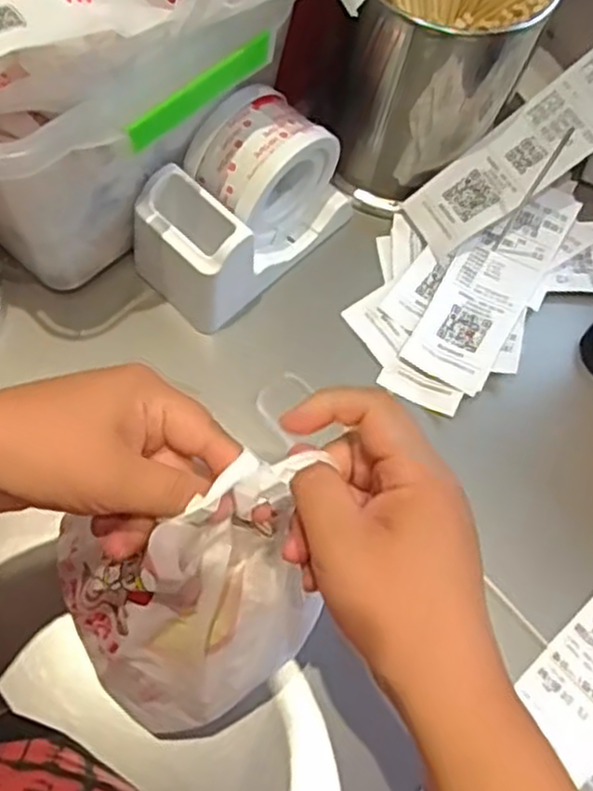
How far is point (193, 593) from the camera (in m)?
0.297
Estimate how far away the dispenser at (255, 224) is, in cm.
50.7
